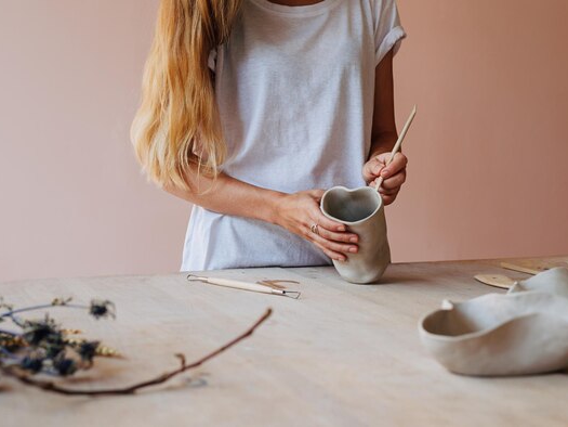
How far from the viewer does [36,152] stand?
8.99 ft

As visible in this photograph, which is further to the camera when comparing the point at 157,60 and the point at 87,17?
the point at 87,17

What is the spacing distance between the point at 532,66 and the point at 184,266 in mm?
2379

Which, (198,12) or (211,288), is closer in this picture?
(211,288)

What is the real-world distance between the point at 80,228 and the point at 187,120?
1437 millimetres

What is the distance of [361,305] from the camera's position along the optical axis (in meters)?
1.15

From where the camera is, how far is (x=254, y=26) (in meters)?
1.62

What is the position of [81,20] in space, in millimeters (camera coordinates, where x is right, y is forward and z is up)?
(-683, 2734, 652)

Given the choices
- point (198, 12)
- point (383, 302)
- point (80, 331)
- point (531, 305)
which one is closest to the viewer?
point (531, 305)

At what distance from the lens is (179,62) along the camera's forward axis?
1.51 metres

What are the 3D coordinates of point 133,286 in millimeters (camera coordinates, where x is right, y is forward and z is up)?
(-231, 1246, -112)

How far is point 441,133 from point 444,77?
23cm

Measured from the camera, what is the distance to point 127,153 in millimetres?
2844

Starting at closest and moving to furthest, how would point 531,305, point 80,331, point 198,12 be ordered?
1. point 531,305
2. point 80,331
3. point 198,12

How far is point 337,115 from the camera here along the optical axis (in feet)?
5.36

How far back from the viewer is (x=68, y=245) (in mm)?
2812

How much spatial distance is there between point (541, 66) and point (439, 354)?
308 centimetres

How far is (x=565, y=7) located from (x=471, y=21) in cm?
52

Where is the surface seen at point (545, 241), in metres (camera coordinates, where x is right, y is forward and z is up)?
(1.20, 3.72, -0.13)

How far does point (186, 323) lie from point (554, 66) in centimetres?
304

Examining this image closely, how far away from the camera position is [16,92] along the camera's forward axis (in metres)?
2.70

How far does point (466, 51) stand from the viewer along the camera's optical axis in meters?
3.44

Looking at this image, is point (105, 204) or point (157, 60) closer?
point (157, 60)
